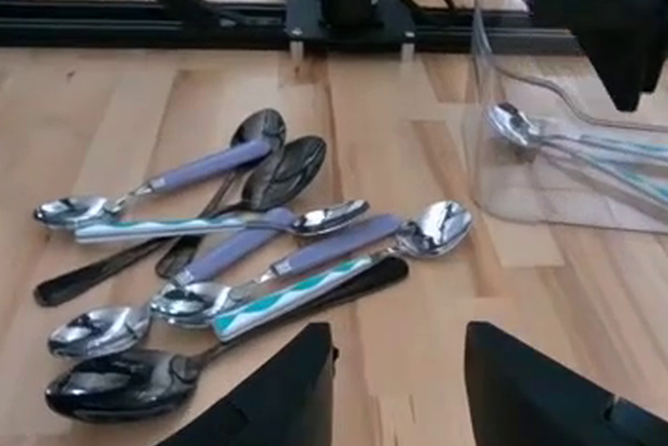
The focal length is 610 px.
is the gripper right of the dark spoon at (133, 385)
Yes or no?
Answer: yes
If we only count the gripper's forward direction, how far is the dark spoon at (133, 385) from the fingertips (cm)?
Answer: Ignoring sideways offset, the dark spoon at (133, 385) is ahead of the fingertips along the gripper's pointing direction by 13.9 centimeters.
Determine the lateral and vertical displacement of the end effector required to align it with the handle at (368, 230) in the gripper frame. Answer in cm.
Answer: The sideways and vertical offset from the gripper's axis to the handle at (368, 230) is 0.1 centimeters right and 7.5 centimeters down.
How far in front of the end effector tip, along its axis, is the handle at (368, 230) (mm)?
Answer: The along-axis distance from the fingertips to the handle at (368, 230) works out to 269 millimeters.
